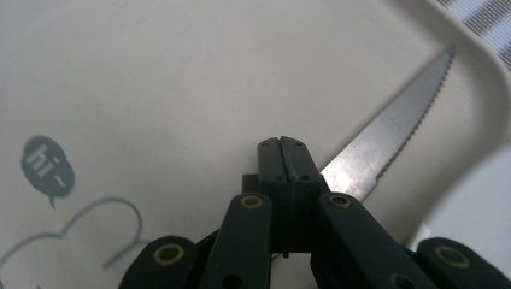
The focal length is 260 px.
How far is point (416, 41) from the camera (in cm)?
12.7
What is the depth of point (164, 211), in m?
0.110
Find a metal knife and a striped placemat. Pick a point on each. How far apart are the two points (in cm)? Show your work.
Metal knife: pixel (353, 171), depth ≈ 11.4 cm
Striped placemat: pixel (485, 15), depth ≈ 13.4 cm
Gap across the image ≈ 10.8 cm
Depth gap = 13.4 - 11.4 = 2.0 cm
Straight-line distance = √(gap across the image² + depth gap²) = √(10.8² + 2.0²) = 11.0 cm
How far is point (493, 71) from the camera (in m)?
0.114
